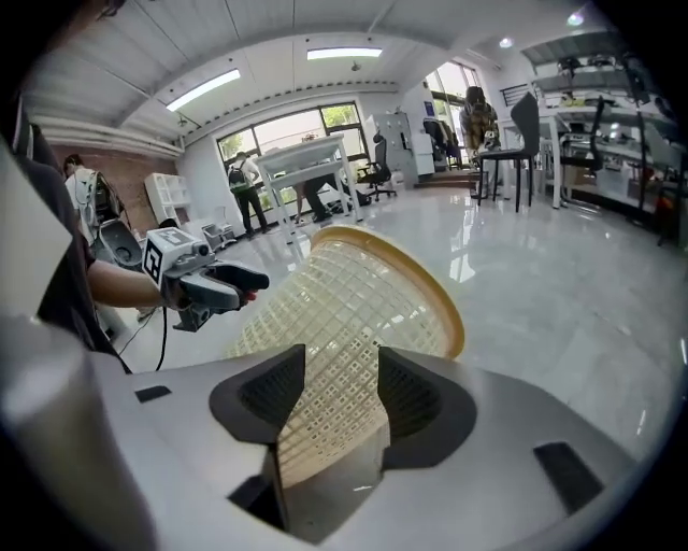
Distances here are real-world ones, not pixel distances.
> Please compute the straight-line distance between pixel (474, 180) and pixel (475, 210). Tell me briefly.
About 6.6 feet.
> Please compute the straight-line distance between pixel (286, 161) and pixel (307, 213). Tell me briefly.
About 8.4 feet.
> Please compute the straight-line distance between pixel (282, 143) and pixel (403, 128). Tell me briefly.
About 9.6 feet.
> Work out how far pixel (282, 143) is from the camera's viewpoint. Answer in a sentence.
Its depth is about 10.7 feet.
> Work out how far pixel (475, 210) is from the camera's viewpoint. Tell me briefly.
Looks like 3.3 feet.
